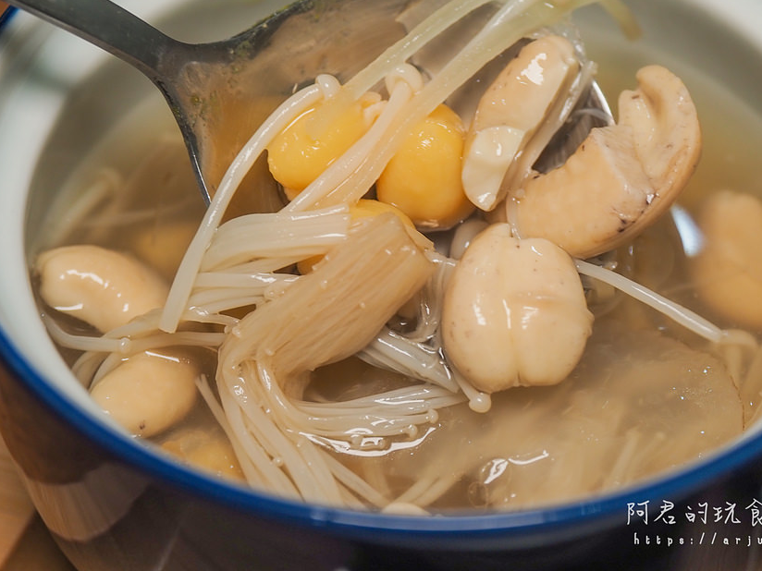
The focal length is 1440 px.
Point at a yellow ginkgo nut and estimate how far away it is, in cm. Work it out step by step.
Location: (428, 173)
Edges: (419, 226), (442, 104)
Size in pixels = sqrt((442 - 419)^2 + (226 - 104)^2) = 124 px
Real size: about 1.5 cm
Distance from the camera = focal length * real size / size in pixels = 1440 * 1.5 / 124 = 17.4 cm
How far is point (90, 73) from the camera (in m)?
0.18
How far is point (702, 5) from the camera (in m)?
0.19
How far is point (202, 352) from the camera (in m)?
0.17
